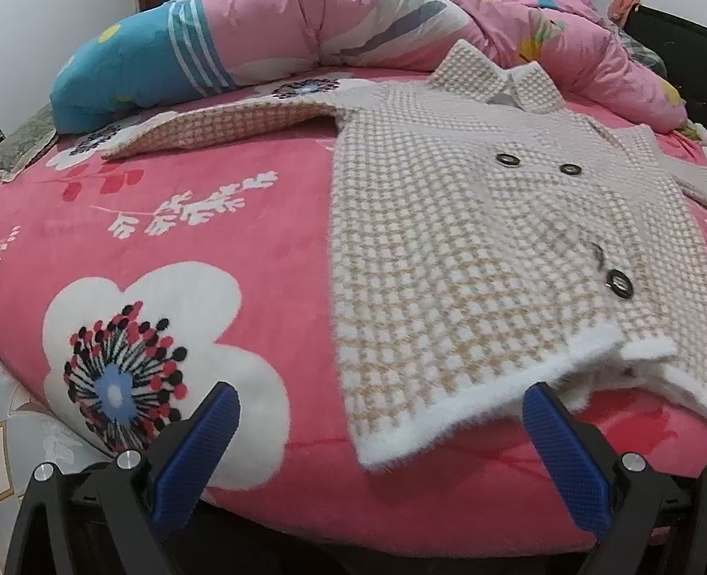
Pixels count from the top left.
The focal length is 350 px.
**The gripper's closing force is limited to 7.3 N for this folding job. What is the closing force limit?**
7.3 N

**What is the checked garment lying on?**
It is lying on a bed with a pink flowered cover.

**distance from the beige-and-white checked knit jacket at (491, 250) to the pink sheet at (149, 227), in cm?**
Best guess: 30.6 cm.

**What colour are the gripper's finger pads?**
Blue

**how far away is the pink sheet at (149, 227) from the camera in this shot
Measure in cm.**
30.0 cm from the camera.

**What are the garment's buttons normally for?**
They are used to fasten the garment closed.

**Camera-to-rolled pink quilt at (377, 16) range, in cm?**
About 54.1 cm.

